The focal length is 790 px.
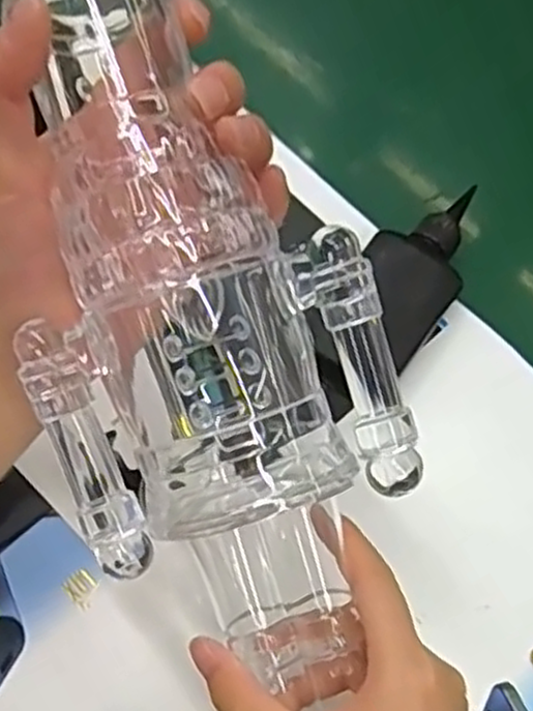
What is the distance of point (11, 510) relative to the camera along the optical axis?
387 millimetres

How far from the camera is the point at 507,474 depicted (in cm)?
40.0

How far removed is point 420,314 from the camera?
431 mm

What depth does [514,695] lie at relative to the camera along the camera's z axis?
0.347m

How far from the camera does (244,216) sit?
0.879ft

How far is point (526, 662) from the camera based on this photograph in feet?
1.157

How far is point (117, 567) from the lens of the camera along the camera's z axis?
27.7 centimetres

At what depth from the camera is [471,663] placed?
0.354 metres

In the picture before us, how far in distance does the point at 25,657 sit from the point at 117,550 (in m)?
0.122

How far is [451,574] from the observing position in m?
0.373

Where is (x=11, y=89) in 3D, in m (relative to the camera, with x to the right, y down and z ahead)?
(-0.075, -0.076, 0.260)

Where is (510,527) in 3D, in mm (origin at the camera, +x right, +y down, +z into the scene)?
(125, 88, 386)

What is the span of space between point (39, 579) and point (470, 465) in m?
0.224

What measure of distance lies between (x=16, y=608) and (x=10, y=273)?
17.0 centimetres

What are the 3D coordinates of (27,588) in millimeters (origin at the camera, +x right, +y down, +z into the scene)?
(-115, 113, 372)

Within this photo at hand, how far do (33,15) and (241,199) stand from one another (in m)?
0.075
